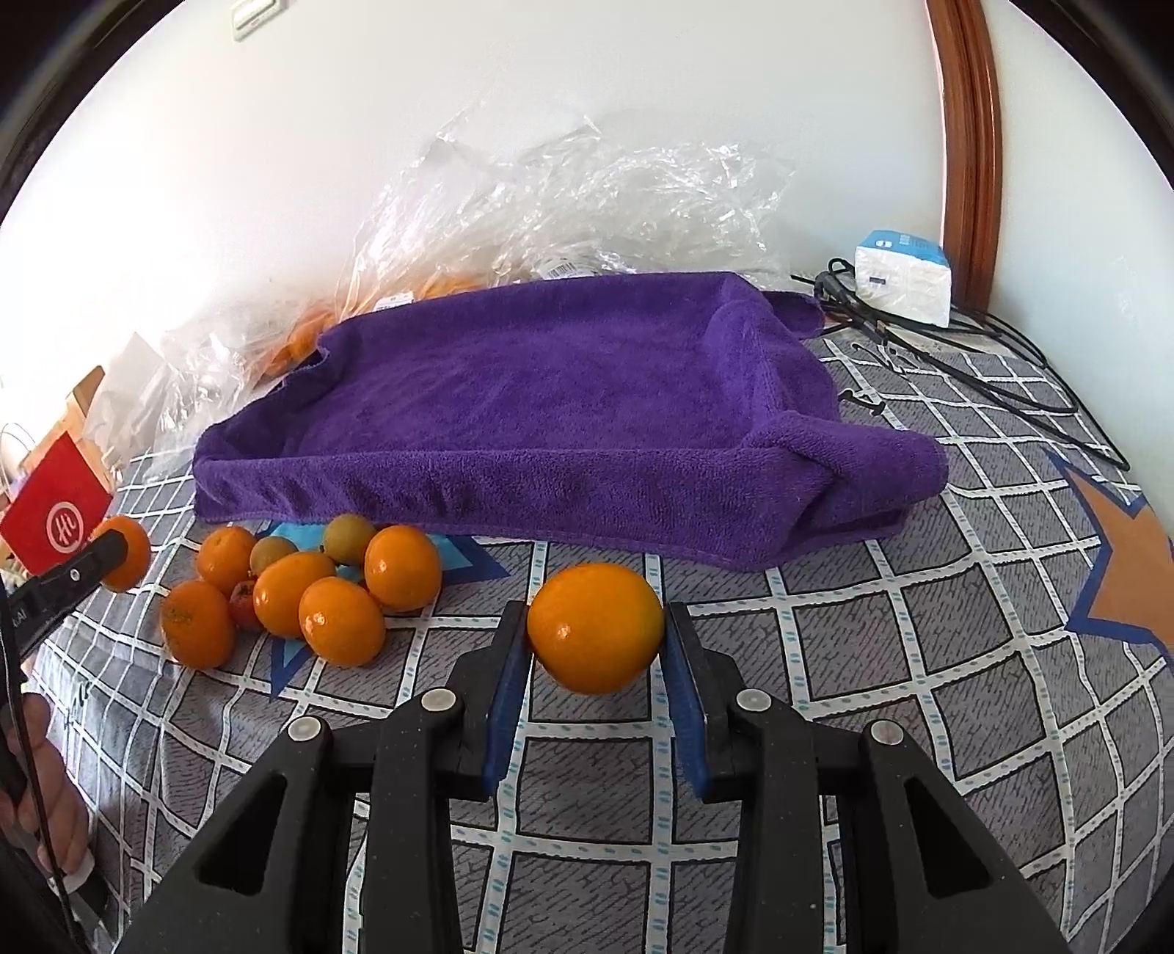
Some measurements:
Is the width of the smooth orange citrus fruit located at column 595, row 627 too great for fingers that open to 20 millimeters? Yes
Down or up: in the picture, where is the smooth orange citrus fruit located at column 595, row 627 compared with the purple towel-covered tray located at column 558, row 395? Down
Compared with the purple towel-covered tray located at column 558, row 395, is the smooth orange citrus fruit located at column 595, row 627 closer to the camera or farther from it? Closer
